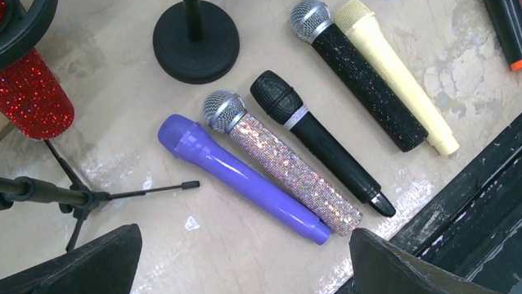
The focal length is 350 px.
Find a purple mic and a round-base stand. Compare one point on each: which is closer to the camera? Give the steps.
Purple mic: at (184, 137), depth ~ 39.5 cm
Round-base stand: at (195, 62), depth ~ 44.0 cm
Compare the depths: 39.5 < 44.0
Closer: purple mic
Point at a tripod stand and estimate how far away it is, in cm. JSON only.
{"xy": [78, 201], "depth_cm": 35.8}
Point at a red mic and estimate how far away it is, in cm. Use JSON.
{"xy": [22, 90], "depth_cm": 20.2}
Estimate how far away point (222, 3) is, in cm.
46.9
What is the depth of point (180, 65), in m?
0.438
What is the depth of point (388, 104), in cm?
43.9
